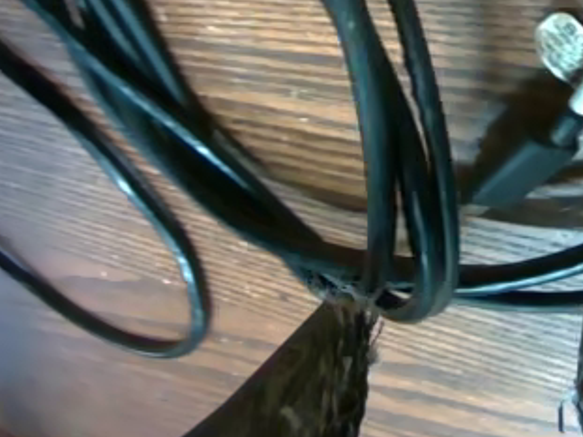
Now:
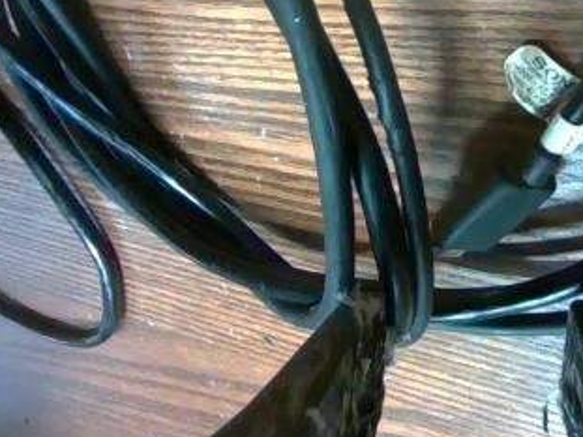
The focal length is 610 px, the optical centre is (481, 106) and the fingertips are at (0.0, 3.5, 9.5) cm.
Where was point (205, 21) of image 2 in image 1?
out of view
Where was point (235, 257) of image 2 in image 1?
[258, 223]
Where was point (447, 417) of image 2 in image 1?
[456, 372]
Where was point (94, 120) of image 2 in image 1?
[141, 93]
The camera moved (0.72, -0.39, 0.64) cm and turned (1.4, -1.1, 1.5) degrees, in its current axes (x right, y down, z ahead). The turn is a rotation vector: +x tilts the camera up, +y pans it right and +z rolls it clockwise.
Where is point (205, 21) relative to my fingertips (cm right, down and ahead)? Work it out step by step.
In image 1: out of view, so can't triangulate
Depth ≈ 11.8 cm
Right of the camera = (x - centre x) × depth / focal length = (205 - 481) × 11.8 / 610 = -5.3 cm
Down from the camera = (y - centre y) × depth / focal length = (21 - 106) × 11.8 / 610 = -1.6 cm
Offset = (right, down, depth) - fingertips = (-5.3, -1.6, 11.8) - (0.0, 3.5, 9.5) = (-5.3, -5.1, 2.3) cm
Between the fingers? no
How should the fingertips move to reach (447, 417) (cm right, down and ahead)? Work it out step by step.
In image 1: (456, 372)
Lens distortion: small
Without the rotation = (456, 372) rotated by (-1.4, 1.1, -1.5) degrees = (475, 390)
Parallax in x = 475 - 447 = 28 px
Pixels from centre = 475 - 481 = -6 px
Depth = (focal length × move right - pixels from centre × move ahead) / parallax = (610 × 0.72 - (-6) × 0.64) / 28 = (439.2 - (-3.84)) / 28 = 443.04 / 28 = 15.8 cm
Right of the camera = (x - centre x) × depth / focal length = (447 - 481) × 15.8 / 610 = -0.9 cm
Down from the camera = (y - centre y) × depth / focal length = (417 - 106) × 15.8 / 610 = 8.1 cm
Offset = (right, down, depth) - fingertips = (-0.9, 8.1, 15.8) - (0.0, 3.5, 9.5) = (-0.9, 4.6, 6.3) cm
Between the fingers? no
